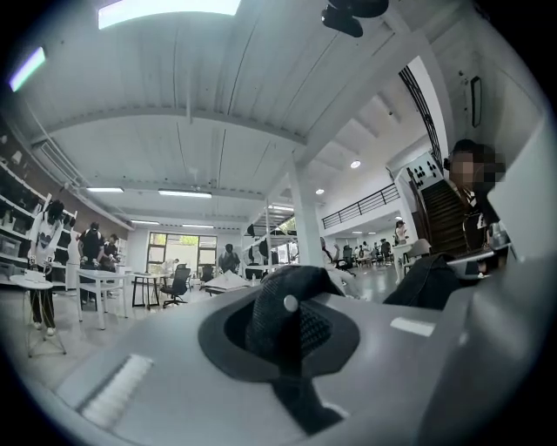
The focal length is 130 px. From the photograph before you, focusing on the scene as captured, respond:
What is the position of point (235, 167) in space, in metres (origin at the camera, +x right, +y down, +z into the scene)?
(-0.816, -1.076, 2.501)

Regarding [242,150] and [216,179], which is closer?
[242,150]

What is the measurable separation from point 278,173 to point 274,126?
1.13 m

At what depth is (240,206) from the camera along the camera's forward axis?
13.797 ft

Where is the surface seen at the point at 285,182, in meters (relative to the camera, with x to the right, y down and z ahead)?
(0.197, -0.798, 2.678)

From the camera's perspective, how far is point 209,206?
401.0 cm

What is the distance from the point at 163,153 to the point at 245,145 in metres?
1.55

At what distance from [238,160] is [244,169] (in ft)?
0.94

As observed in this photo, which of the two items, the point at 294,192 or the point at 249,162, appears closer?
the point at 294,192

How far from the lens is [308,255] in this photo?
1638mm

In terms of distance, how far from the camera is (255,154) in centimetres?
223.8

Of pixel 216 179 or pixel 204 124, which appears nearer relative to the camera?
pixel 204 124

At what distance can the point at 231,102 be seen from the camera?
1288mm

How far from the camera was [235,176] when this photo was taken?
277.1cm

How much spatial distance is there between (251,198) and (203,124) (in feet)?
7.29

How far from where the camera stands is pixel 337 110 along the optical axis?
1.29m

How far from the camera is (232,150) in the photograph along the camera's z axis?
2069 millimetres

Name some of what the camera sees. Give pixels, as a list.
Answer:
- small button (291,302)
